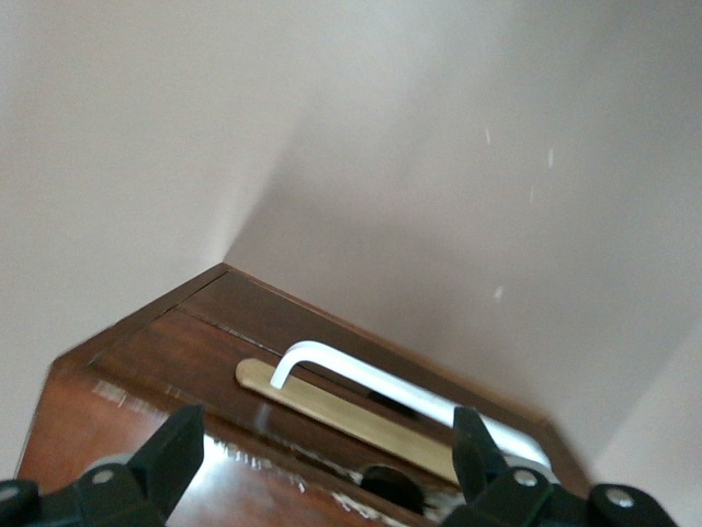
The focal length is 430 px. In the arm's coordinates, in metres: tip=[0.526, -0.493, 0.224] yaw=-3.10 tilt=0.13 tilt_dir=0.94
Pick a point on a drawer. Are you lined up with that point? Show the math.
Drawer: pixel (329, 404)
Where the gripper would land: (347, 351)
Error right in the picture ≈ -0.011 m
Error up in the picture ≈ -0.033 m
Picture right, in the arm's axes = (cos(yaw), sin(yaw)) = (cos(-3.10), sin(-3.10)) = (-0.999, -0.042)
Picture up, in the arm's axes = (-sin(yaw), cos(yaw)) = (0.042, -0.999)
Move = error right · picture right + error up · picture up = -0.011 · (-0.999, -0.042) + (-0.033) · (0.042, -0.999) = (0.010, 0.033) m
New position = tip + move = (0.526, -0.493) + (0.010, 0.033) = (0.536, -0.460) m
Length of the move = √(0.010² + 0.033²) = 0.034 m
Lined up (within 0.02 m)? 0.034 ≥ 0.02, so no
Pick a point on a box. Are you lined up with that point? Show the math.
Box: pixel (143, 362)
Where the gripper would land: (347, 351)
Error right in the picture ≈ -0.098 m
Error up in the picture ≈ 0.008 m (measured in the arm's xy plane; from this camera angle, the point appears below the landing spot)
Picture right, in the arm's axes = (cos(yaw), sin(yaw)) = (cos(-3.10), sin(-3.10)) = (-0.999, -0.042)
Picture up, in the arm's axes = (-sin(yaw), cos(yaw)) = (0.042, -0.999)
Move = error right · picture right + error up · picture up = -0.098 · (-0.999, -0.042) + 0.008 · (0.042, -0.999) = (0.098, -0.004) m
New position = tip + move = (0.526, -0.493) + (0.098, -0.004) = (0.624, -0.497) m
Length of the move = √(0.098² + (-0.004)²) = 0.098 m
Lined up (within 0.02 m)? 0.098 ≥ 0.02, so no
